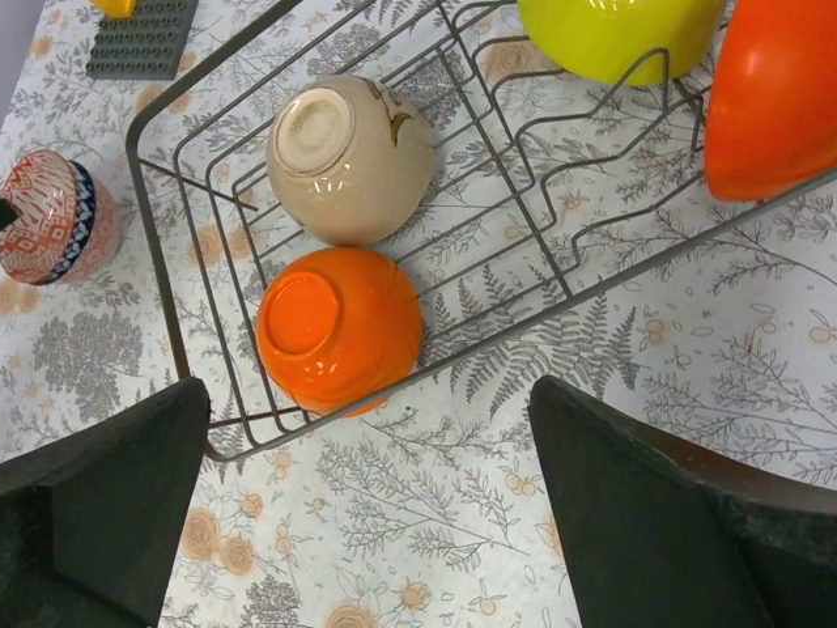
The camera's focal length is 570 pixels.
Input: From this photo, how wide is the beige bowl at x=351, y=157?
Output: 4.2 inches.
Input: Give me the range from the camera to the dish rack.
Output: 15.1 inches.
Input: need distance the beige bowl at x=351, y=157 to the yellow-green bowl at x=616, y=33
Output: 6.0 inches.
